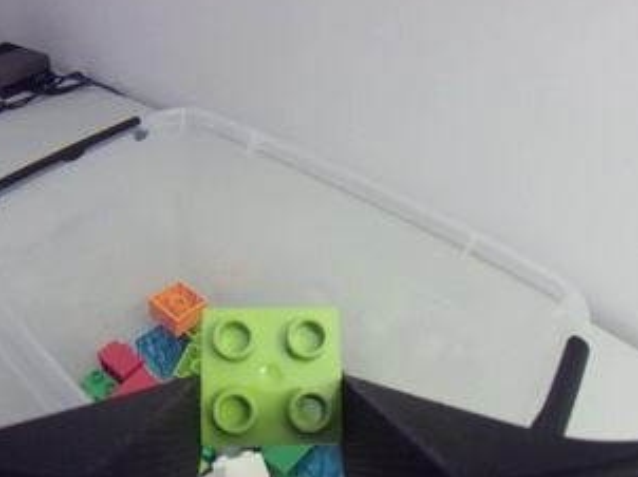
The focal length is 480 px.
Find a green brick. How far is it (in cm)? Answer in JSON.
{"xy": [271, 376], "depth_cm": 10.0}
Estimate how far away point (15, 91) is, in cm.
77.5
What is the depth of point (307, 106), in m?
0.56
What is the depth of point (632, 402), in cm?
35.0
